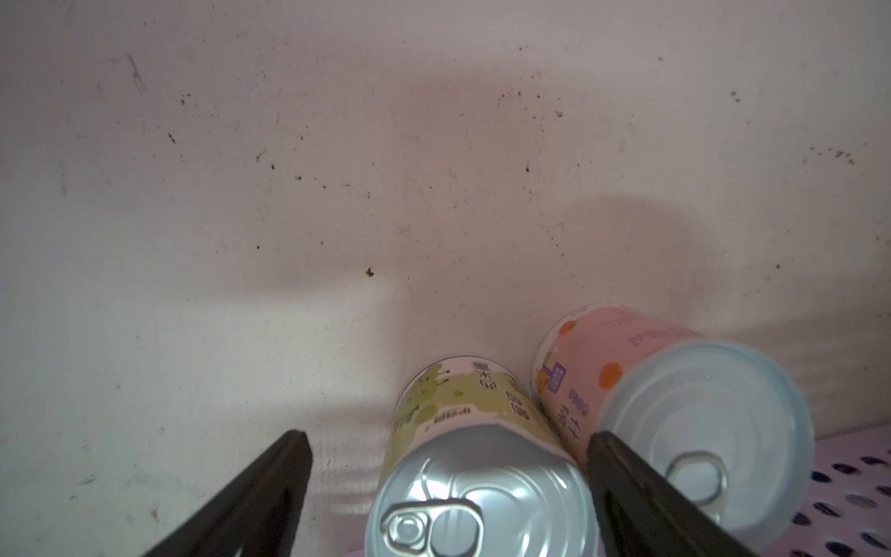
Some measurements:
How far apart are the fingertips and the pink-labelled can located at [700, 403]?
~8.3 cm

